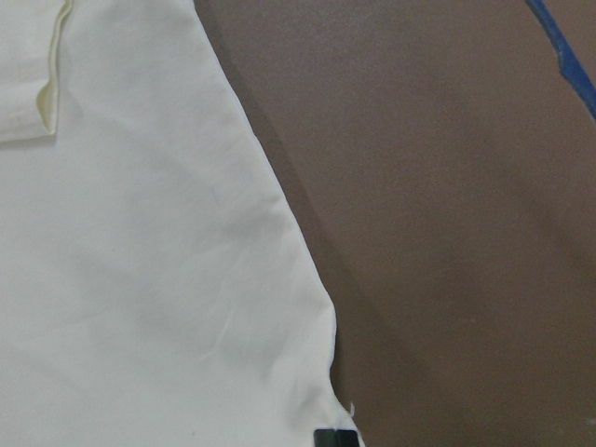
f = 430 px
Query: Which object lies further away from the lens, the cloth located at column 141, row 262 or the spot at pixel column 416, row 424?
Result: the cloth located at column 141, row 262
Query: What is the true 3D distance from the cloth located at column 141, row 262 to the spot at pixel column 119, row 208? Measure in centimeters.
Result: 3.0 cm
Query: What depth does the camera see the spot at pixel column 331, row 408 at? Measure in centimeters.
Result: 17.7 cm
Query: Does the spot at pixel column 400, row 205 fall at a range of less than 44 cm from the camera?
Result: yes
